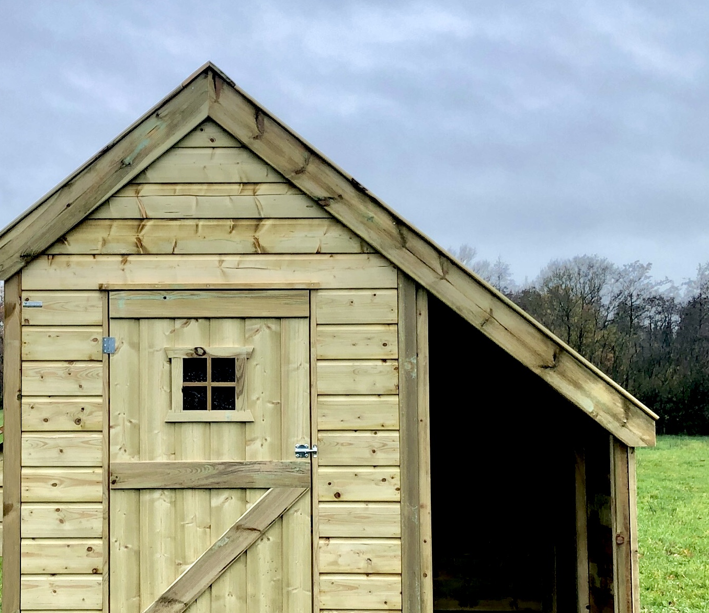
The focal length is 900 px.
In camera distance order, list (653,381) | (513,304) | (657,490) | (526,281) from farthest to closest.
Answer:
1. (526,281)
2. (653,381)
3. (657,490)
4. (513,304)

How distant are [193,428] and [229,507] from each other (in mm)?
599

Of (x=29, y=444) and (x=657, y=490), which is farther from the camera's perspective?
(x=657, y=490)

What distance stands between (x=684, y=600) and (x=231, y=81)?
21.2ft

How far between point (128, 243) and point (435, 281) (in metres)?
2.14

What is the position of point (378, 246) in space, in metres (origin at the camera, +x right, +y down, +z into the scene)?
(0.15, -0.41, 6.34)

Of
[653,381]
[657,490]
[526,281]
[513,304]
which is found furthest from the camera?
[526,281]

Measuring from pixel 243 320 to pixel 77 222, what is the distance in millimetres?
1337

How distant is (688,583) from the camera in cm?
949

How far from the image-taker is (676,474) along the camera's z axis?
18.4 metres

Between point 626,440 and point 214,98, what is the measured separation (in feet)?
12.0

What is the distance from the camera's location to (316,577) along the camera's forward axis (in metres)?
6.02

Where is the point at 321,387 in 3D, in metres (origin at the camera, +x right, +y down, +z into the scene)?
(-0.23, 0.56, 6.21)

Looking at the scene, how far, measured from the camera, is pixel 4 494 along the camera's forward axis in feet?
19.4

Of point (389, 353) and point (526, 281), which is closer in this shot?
point (389, 353)

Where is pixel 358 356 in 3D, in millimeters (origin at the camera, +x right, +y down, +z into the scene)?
(22, 351, 6285)

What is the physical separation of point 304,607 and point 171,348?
200cm

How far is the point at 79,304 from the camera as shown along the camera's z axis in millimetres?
6128

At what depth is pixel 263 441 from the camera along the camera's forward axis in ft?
20.0

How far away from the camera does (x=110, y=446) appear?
6.01m

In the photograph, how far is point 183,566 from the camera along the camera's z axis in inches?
234

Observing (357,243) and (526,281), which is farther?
(526,281)

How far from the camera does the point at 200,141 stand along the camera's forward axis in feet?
21.0
